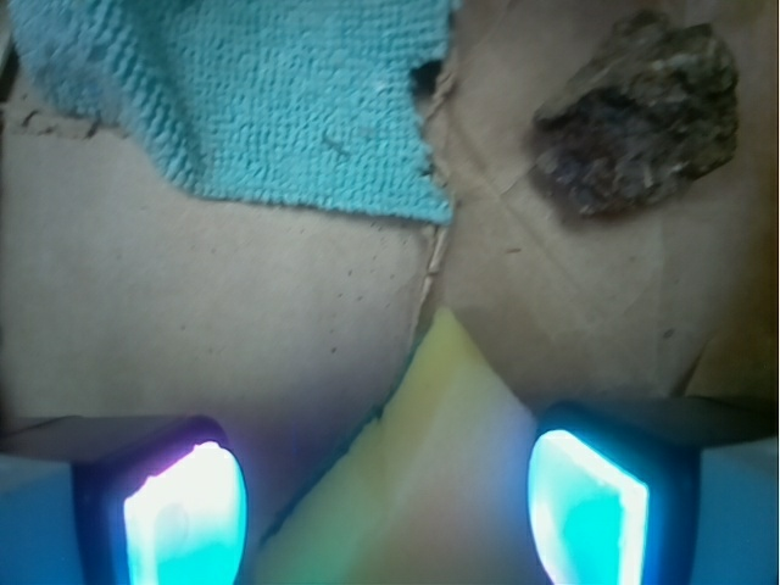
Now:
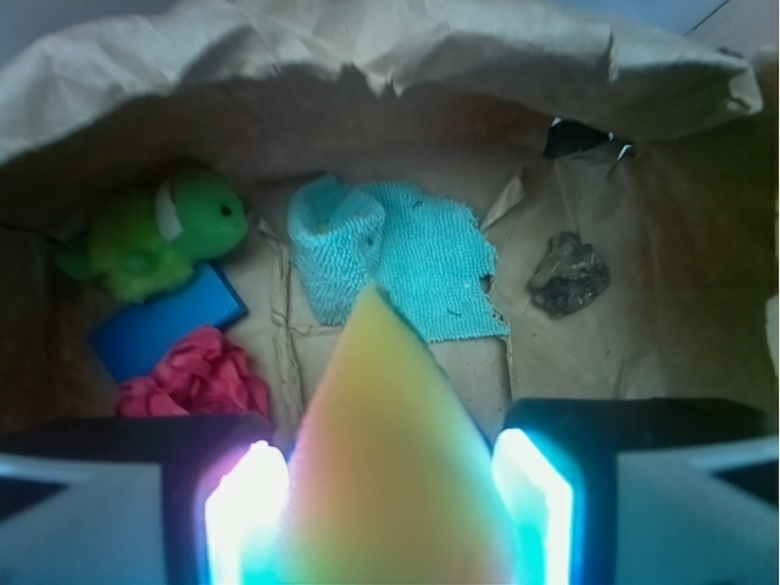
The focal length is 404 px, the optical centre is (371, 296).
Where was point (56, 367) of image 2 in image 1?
out of view
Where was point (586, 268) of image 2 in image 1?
[690, 75]
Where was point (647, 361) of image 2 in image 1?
[752, 375]
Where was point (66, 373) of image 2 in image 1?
out of view
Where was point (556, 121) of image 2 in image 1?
out of view
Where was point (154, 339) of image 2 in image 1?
out of view
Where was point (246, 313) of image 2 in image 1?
out of view
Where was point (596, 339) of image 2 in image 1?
[651, 298]
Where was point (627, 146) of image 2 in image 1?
out of view
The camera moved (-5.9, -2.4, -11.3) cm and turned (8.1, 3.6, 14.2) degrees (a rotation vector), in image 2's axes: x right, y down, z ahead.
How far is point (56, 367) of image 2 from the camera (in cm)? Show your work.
In image 1: out of view, so can't triangulate
Depth ≈ 17.0 cm
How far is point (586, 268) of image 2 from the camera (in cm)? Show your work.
In image 1: (690, 75)
Lens distortion: too large to triangulate
Depth ≈ 17.8 cm
